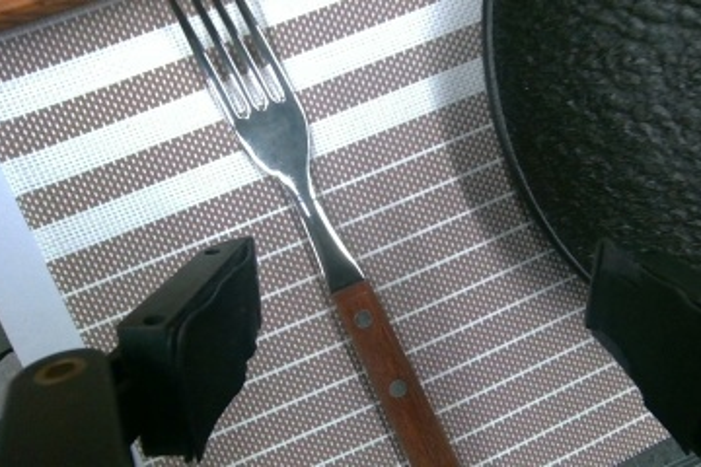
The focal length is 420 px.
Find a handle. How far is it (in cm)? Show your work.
Pixel: (407, 407)
Edges: (374, 389), (411, 370)
Size in pixels = sqrt((411 - 374)^2 + (389 - 370)^2) = 42 px
Actual size: about 1.4 cm
Depth = focal length * actual size / size in pixels = 420 * 1.4 / 42 = 14.0 cm
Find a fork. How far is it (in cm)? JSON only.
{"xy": [256, 96], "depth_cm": 14.0}
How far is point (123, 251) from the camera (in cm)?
13.9
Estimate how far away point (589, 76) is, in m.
0.141
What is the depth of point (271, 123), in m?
0.141
